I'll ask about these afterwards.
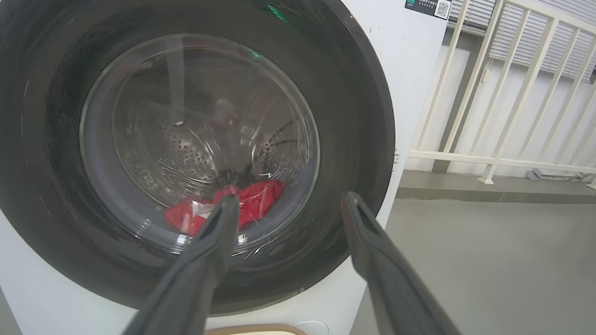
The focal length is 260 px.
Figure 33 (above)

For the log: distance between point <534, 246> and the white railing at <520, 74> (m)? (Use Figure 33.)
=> 0.892 meters
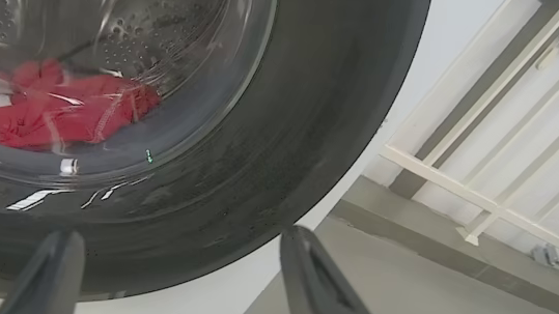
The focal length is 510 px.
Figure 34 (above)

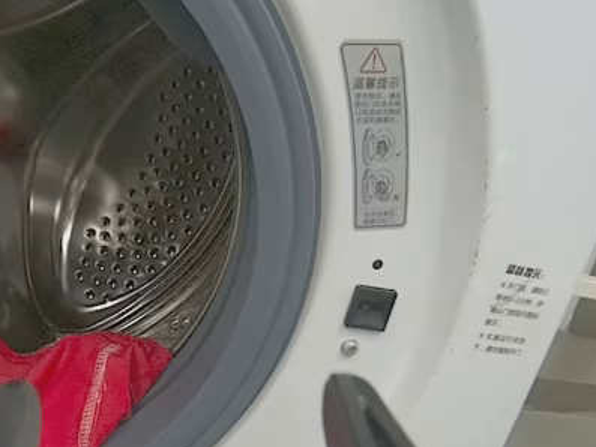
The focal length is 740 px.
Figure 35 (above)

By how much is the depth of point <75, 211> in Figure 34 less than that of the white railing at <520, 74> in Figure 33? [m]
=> 0.962 meters
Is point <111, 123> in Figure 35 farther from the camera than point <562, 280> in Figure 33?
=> No
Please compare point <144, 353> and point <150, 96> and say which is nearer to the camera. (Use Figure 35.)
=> Point <144, 353>
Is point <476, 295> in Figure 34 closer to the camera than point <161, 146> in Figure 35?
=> No
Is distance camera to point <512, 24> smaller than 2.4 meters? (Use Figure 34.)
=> Yes
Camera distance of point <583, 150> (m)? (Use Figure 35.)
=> 0.328 meters
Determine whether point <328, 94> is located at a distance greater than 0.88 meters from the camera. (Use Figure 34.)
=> No
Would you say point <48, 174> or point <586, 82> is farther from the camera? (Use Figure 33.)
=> Point <586, 82>
